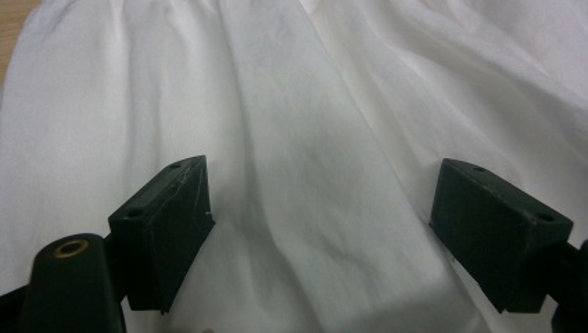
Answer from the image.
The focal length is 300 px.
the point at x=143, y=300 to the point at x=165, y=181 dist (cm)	3.0
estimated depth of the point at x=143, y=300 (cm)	7.1
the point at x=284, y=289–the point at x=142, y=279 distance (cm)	4.2
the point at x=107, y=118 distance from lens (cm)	15.9
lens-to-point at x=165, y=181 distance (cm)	8.2
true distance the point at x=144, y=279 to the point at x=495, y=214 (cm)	8.6
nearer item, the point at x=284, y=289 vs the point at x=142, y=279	point at x=142, y=279
